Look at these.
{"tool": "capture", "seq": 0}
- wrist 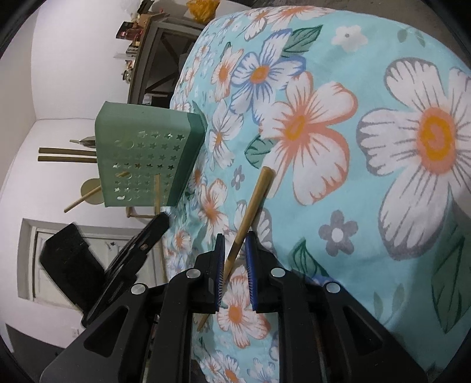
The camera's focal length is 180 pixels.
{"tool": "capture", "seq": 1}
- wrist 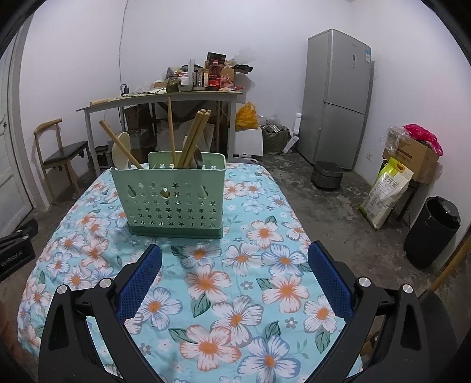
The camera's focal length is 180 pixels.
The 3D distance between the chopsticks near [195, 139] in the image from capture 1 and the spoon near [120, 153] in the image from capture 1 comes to 0.13 meters.
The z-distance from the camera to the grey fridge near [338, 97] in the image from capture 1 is 1.48 meters.
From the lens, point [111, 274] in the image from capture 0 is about 0.14 meters away.
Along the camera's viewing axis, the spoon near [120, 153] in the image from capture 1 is 0.23 meters out.
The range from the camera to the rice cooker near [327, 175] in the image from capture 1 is 1.44 meters.
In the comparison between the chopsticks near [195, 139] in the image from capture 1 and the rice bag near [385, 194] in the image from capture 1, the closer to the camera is the chopsticks.
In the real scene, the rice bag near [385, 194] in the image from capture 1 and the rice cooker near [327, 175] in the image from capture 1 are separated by 0.57 meters, point to point.
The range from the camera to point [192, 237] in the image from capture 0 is 0.22 meters.
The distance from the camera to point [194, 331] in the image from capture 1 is 0.18 meters.
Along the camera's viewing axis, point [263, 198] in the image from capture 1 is 0.43 meters out.
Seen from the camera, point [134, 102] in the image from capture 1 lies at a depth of 0.93 meters.
